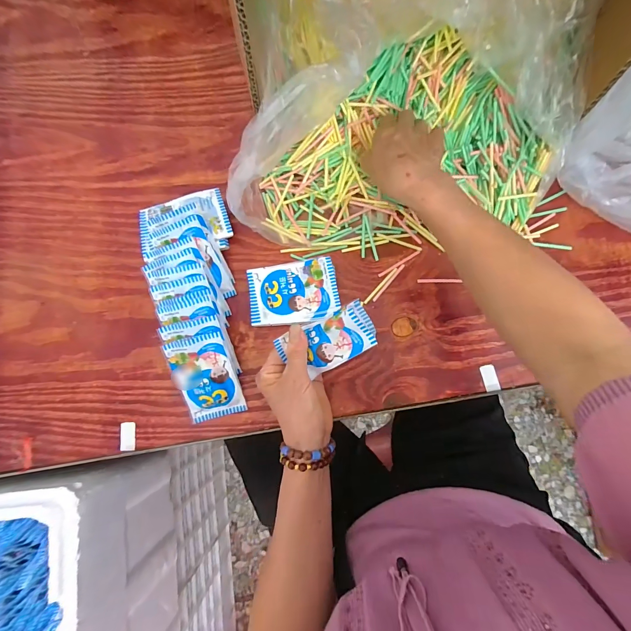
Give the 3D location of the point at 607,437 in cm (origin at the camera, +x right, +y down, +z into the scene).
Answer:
(19.5, 8.1, 21.5)

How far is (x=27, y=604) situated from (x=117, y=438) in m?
0.29

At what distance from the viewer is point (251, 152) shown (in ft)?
1.08

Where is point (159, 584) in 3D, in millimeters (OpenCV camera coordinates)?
(-232, 399, 479)

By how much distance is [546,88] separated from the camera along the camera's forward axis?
1.147 ft

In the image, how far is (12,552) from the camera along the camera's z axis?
1.480ft

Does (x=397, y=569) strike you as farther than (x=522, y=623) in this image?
Yes

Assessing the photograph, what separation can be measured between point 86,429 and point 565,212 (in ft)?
2.16

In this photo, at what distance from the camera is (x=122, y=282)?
410 millimetres

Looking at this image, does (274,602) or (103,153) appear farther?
(103,153)

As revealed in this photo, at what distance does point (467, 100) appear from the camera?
16.54 inches

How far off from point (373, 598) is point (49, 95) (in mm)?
718

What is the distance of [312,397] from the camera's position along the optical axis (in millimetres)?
323

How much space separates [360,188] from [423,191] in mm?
120

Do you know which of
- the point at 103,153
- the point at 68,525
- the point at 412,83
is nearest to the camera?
the point at 68,525

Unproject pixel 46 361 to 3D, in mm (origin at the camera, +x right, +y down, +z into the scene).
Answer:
(-334, 58, 402)

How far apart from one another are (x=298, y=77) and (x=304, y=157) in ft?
0.41

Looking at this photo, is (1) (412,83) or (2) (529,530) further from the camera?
(1) (412,83)

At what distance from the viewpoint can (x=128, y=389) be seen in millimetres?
392

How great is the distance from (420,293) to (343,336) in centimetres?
15.1

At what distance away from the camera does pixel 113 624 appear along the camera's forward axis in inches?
14.91

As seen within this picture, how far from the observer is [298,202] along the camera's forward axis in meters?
0.43

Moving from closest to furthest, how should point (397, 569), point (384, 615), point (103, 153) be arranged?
point (384, 615) < point (397, 569) < point (103, 153)
